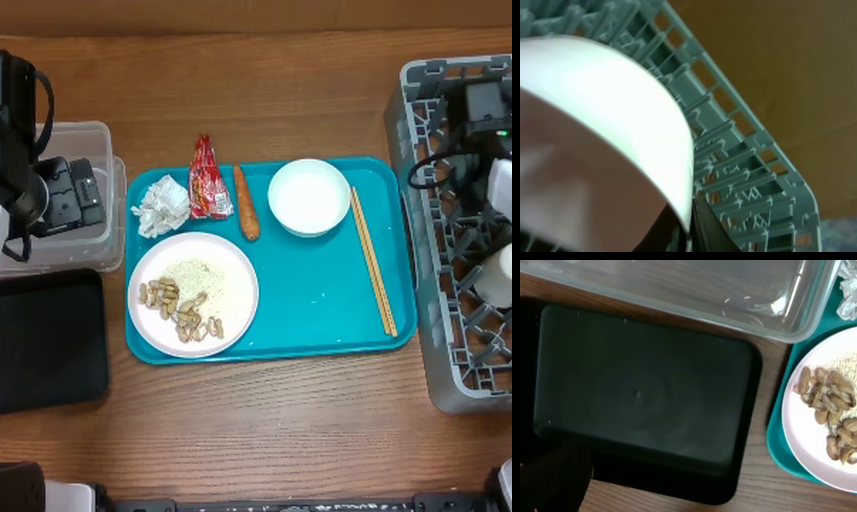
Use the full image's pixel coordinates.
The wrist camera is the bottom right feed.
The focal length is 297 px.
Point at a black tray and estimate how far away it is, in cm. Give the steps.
Position in the image: (631, 395)
Endpoints: (605, 481), (637, 321)
Size in pixels = sqrt((637 - 605)^2 + (481 - 321)^2) = 163 px
Actual size ≈ 18.3 cm
Distance from the camera = focal length * actual size / size in pixels = 297 * 18.3 / 163 = 33.3 cm
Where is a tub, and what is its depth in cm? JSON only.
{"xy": [668, 260], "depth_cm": 31.8}
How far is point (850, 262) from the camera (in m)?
0.286
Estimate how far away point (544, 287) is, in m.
0.335
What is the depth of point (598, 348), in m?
0.341
